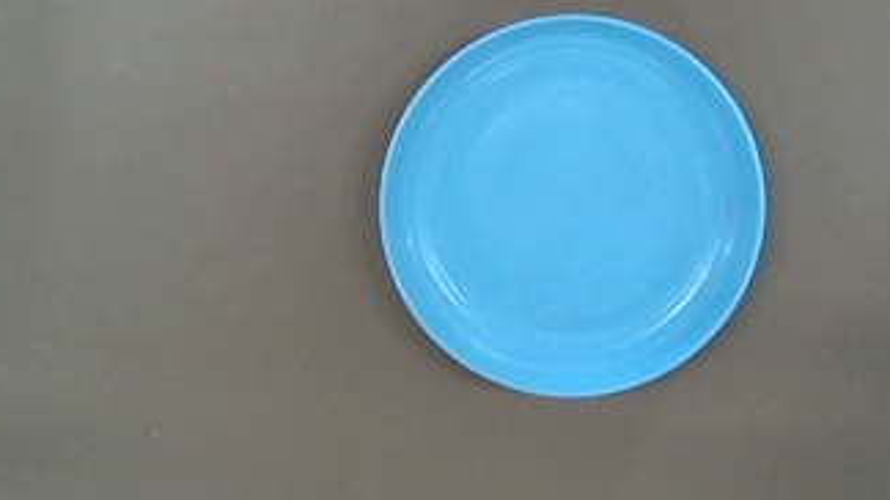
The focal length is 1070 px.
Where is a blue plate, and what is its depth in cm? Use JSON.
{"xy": [575, 182], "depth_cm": 56.5}
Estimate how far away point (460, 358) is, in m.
0.562
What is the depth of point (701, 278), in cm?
56.6
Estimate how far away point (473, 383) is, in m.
0.582
